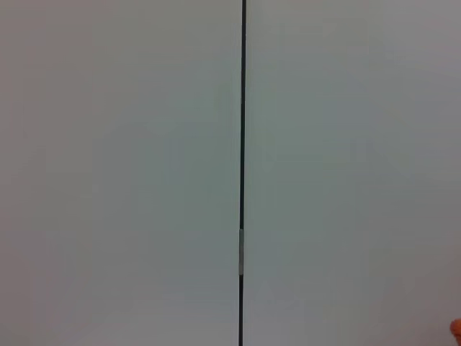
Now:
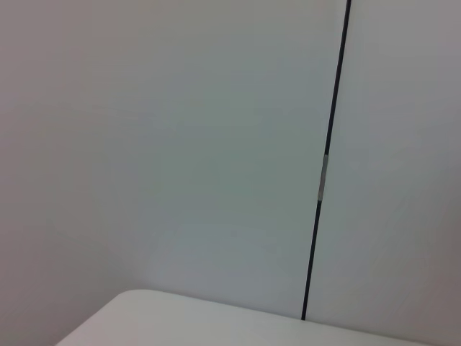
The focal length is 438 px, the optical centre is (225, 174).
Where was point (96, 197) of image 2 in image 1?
[13, 298]
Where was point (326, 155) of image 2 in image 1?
[242, 229]
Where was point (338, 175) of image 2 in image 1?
[255, 247]
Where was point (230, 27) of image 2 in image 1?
[136, 117]
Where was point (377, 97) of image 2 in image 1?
[280, 170]
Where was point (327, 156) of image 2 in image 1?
[242, 230]
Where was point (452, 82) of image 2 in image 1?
[344, 151]
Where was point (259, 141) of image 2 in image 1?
[176, 222]
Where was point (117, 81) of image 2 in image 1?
[27, 177]
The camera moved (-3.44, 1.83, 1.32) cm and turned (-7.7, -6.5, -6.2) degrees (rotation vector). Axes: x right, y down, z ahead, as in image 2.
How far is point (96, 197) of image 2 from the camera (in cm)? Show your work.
In image 1: (13, 298)
Lens distortion: small
With the camera's turn undone = (13, 298) rotated by (7.7, 6.5, 6.2) degrees = (68, 213)
Parallax in x = 68 - 96 = -28 px
Pixels from centre = 68 - 225 = -157 px
Depth = (focal length * move right - pixels from centre * move ahead) / parallax = (438 * (-3.44) - (-157) * 1.32) / (-28) = (-1506.72 - (-207.24)) / (-28) = -1299.48 / (-28) = 46.4 cm
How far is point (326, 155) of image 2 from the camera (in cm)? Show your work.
In image 1: (242, 229)
Lens distortion: small
With the camera's turn undone = (242, 229) rotated by (7.7, 6.5, 6.2) degrees = (289, 174)
Parallax in x = 289 - 326 = -37 px
Pixels from centre = 289 - 225 = 64 px
Depth = (focal length * move right - pixels from centre * move ahead) / parallax = (438 * (-3.44) - 64 * 1.32) / (-37) = (-1506.72 - 84.48) / (-37) = -1591.2 / (-37) = 43.0 cm
